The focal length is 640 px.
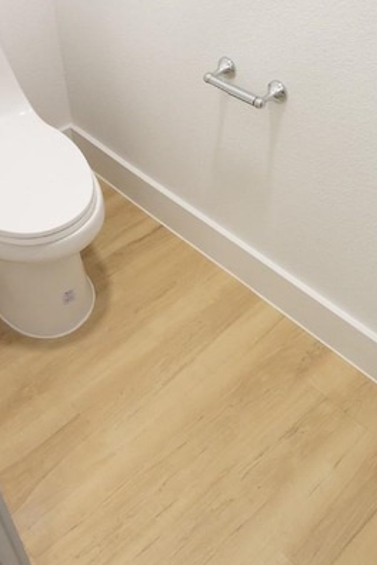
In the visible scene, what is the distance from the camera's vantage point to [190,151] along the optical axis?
1.70 metres

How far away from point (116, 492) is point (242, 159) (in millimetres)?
787

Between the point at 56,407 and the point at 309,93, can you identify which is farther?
the point at 56,407

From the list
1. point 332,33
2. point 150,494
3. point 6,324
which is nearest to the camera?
point 332,33

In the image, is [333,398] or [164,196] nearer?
[333,398]

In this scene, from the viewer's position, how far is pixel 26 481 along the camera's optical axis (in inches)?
59.7

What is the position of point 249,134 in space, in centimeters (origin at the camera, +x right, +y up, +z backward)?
(14, 35, -148)

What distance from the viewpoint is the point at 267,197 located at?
1564mm

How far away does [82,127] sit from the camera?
6.98 ft

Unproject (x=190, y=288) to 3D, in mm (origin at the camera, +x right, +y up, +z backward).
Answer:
(5, -4, -1837)

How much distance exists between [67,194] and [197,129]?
1.29 ft

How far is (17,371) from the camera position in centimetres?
169

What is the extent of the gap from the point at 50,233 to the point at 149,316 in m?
0.47

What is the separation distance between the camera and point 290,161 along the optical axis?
143 cm

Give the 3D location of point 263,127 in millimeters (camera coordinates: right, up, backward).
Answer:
(171, 356, -1425)

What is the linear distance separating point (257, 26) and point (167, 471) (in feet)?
3.21

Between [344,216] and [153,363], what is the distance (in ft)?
2.02

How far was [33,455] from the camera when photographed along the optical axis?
1.55 meters

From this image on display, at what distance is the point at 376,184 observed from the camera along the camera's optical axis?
1.28 meters

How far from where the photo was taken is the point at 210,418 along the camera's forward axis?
1.59m

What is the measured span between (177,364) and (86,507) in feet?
1.25

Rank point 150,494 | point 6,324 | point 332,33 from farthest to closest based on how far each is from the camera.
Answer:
point 6,324, point 150,494, point 332,33

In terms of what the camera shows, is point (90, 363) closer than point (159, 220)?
Yes
